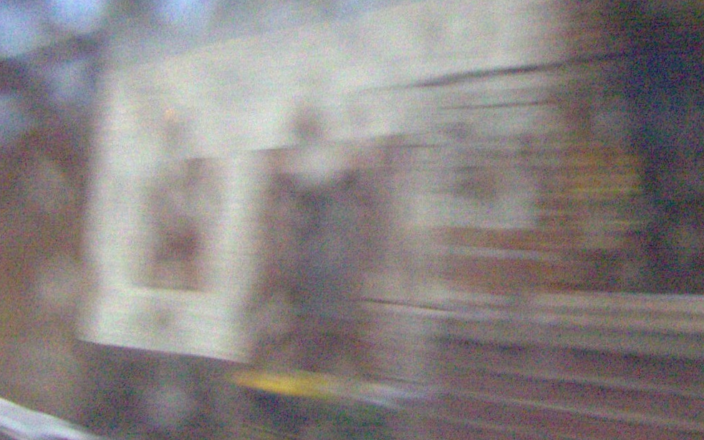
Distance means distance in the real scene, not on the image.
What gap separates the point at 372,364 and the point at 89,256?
328 cm

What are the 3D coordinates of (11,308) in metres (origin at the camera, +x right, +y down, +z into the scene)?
(-3.19, 0.83, 7.02)

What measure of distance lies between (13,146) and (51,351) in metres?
2.00

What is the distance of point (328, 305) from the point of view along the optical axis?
493cm

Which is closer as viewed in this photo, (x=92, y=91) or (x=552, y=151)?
(x=552, y=151)

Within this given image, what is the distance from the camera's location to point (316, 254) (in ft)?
16.4

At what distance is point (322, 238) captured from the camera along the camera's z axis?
5.02 meters

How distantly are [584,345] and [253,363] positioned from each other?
3102 mm

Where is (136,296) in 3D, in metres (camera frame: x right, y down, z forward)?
(-1.68, 0.60, 5.76)

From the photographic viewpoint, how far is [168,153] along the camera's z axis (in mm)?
5717

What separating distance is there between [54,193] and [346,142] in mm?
3415

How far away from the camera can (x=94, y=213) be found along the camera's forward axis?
6313mm

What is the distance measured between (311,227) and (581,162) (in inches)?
82.9

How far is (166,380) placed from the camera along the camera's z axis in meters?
5.39

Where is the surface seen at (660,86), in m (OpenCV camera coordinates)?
(0.86, -0.36, 1.94)

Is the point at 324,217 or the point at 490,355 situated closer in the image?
the point at 490,355

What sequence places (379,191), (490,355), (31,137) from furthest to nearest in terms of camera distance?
(31,137) → (379,191) → (490,355)

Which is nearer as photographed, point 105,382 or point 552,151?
point 552,151

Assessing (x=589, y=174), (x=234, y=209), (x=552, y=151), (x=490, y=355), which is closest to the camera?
(x=490, y=355)

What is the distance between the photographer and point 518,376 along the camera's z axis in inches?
91.0

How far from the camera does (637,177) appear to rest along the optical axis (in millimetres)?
4056

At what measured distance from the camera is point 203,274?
5242 mm

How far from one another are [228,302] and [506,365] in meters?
3.09
